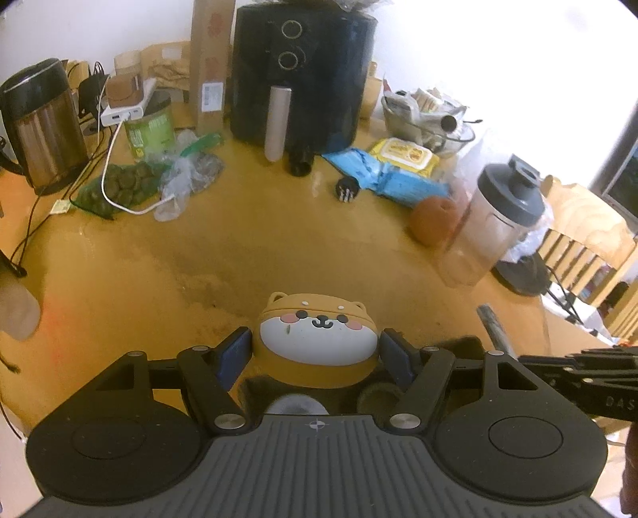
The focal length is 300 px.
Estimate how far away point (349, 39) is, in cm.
36.8
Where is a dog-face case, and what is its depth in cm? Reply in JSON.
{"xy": [317, 339], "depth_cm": 12.7}
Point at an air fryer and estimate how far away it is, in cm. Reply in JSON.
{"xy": [302, 71], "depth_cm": 40.0}
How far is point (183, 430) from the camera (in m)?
0.055
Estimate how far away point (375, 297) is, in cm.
37.0
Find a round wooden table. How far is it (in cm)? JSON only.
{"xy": [160, 271], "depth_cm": 34.6}
